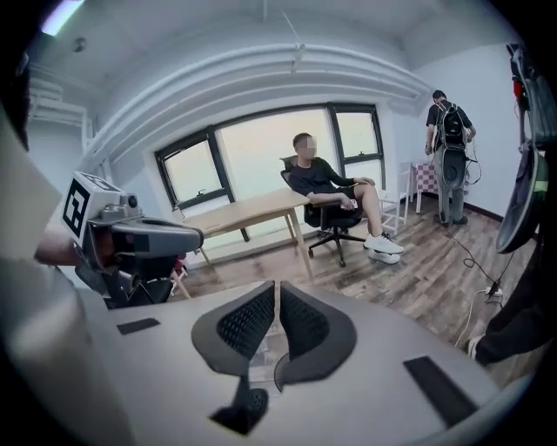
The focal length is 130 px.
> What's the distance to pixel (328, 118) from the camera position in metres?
1.53
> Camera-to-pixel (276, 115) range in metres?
1.45
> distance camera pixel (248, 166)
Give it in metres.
1.63
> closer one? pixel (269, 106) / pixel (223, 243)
pixel (269, 106)
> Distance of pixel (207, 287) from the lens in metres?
1.29
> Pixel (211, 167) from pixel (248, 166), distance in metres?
0.50
